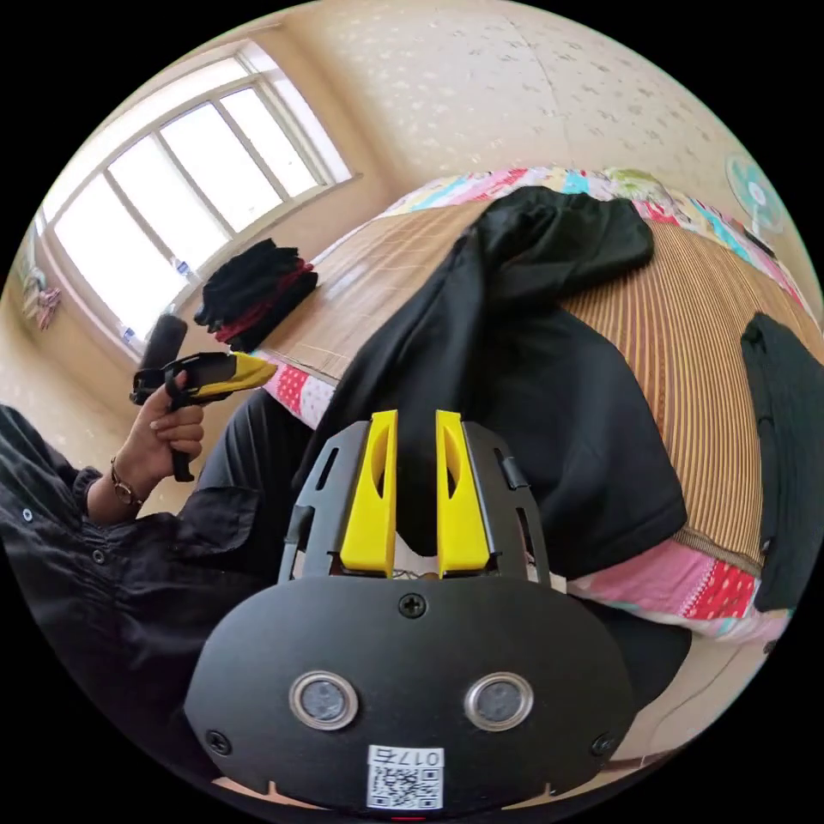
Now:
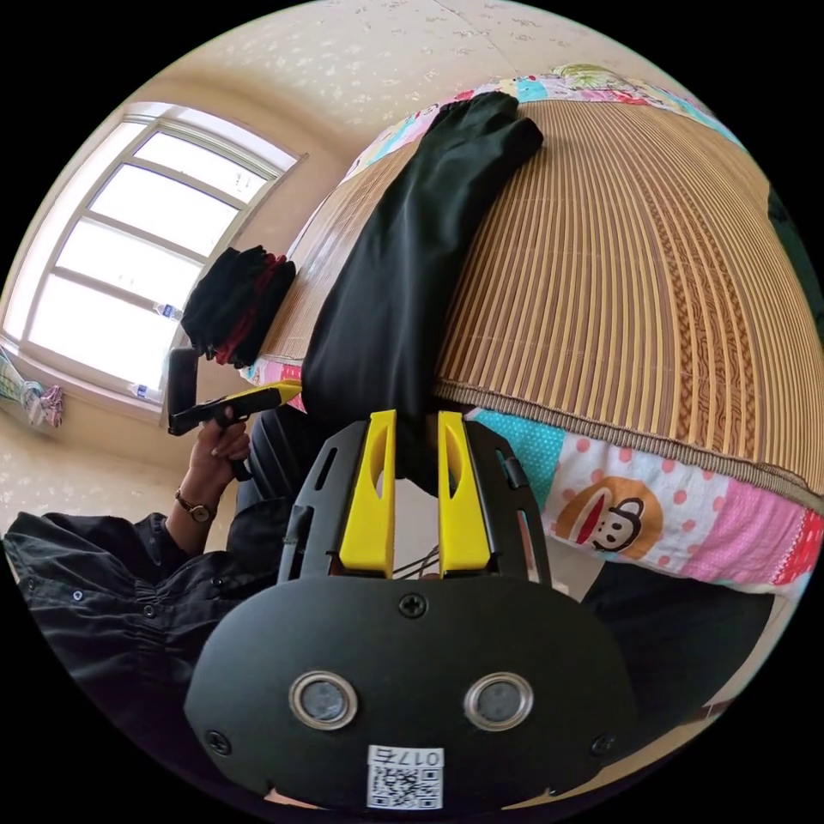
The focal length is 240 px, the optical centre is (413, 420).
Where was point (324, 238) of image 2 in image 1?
[353, 264]
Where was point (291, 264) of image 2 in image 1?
[315, 276]
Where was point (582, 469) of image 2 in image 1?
hidden
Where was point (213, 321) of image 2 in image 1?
[231, 299]
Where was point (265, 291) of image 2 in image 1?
[286, 291]
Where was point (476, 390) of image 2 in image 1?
hidden
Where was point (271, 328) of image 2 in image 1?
[279, 327]
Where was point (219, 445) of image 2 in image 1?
moved
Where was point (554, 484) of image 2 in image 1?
hidden
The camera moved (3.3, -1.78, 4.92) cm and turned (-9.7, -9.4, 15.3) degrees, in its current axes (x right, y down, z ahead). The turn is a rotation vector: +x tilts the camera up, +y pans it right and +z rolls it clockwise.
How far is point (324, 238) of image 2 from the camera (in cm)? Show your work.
Same point in image 1: (353, 264)
Lens distortion: too large to triangulate
Depth by eye: about 52.8 cm
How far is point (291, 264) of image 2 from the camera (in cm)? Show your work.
Same point in image 1: (315, 276)
Lens distortion: too large to triangulate
Depth by eye: about 57.1 cm
